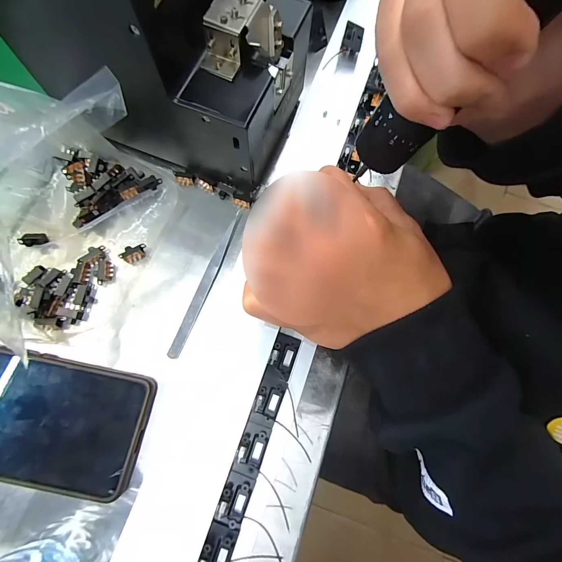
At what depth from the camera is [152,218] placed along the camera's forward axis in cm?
25.8

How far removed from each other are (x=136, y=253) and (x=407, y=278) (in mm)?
206

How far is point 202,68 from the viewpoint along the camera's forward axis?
0.667 feet

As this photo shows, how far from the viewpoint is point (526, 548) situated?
152 millimetres

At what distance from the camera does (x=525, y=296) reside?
263mm

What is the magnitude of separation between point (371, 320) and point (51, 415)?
223mm

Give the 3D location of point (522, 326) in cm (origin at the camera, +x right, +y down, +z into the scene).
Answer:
(20.2, 3.8, 25.1)

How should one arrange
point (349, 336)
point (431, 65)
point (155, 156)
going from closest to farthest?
point (431, 65) < point (349, 336) < point (155, 156)

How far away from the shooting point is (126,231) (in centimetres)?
25.9

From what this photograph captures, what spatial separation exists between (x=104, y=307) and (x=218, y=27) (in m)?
0.216

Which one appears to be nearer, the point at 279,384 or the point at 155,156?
the point at 279,384

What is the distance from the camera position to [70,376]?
21.4 cm

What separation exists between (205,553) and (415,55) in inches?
10.38

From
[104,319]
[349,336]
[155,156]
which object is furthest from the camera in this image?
[155,156]

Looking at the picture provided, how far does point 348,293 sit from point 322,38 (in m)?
0.303

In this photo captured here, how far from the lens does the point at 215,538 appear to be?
0.567 feet

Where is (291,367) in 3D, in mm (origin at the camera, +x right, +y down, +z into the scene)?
(7, 59, 205)

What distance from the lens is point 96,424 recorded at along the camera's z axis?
204mm

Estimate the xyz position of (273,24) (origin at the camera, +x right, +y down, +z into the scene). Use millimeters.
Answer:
(-5, -178, 209)

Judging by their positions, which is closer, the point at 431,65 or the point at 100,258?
the point at 431,65

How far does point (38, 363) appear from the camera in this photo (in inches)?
8.48

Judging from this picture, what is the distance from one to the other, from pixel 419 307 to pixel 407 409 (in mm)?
60

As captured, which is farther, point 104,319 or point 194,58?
point 104,319
